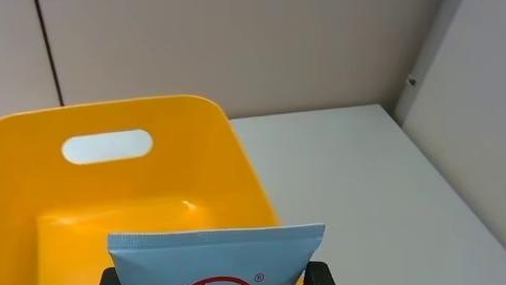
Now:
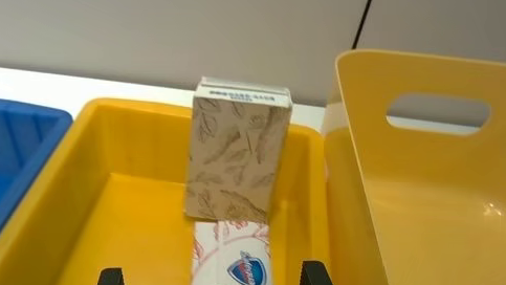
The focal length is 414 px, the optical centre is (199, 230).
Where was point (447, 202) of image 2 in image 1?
[154, 211]
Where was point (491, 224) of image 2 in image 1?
[189, 222]
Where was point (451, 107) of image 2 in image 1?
hidden
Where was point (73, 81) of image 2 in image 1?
out of view
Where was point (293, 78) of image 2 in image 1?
out of view
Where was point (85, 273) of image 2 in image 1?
out of view
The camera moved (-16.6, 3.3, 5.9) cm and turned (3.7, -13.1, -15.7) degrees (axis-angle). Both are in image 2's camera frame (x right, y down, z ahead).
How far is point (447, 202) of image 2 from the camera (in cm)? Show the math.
In image 1: (154, 211)
Lens distortion: small
Corrected for the turn = (154, 211) rotated by (-3.7, 13.1, 15.7) degrees = (251, 239)
Parallax in x = 251 - 447 = -196 px
Pixels from centre = 251 - 199 = 52 px
Depth = (focal length * move right - pixels from centre * move ahead) / parallax = (414 * (-16.6) - 52 * 5.9) / (-196) = (-6872.4 - 306.8) / (-196) = -7179.2 / (-196) = 36.6 cm
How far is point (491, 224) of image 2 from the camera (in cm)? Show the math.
In image 1: (189, 222)
Lens distortion: small
Corrected for the turn = (189, 222) rotated by (-3.7, 13.1, 15.7) degrees = (283, 259)
Parallax in x = 283 - 491 = -208 px
Pixels from centre = 283 - 199 = 84 px
Depth = (focal length * move right - pixels from centre * move ahead) / parallax = (414 * (-16.6) - 84 * 5.9) / (-208) = (-6872.4 - 495.6) / (-208) = -7368 / (-208) = 35.4 cm
